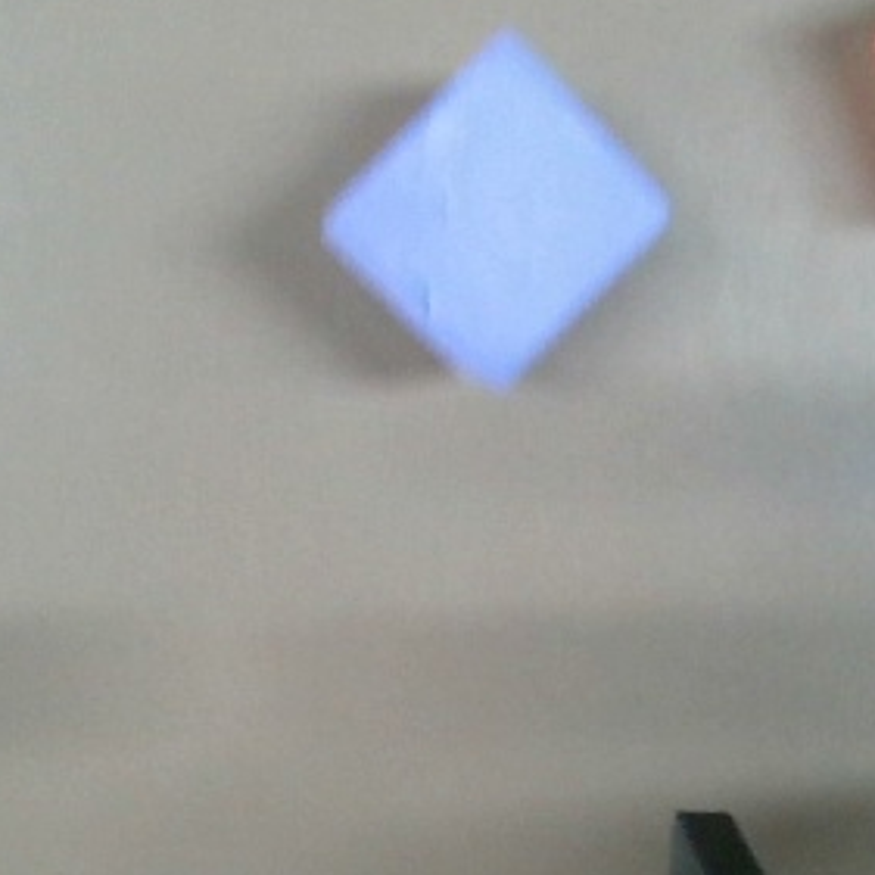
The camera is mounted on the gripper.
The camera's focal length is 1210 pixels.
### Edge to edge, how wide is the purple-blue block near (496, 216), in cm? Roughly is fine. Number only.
6

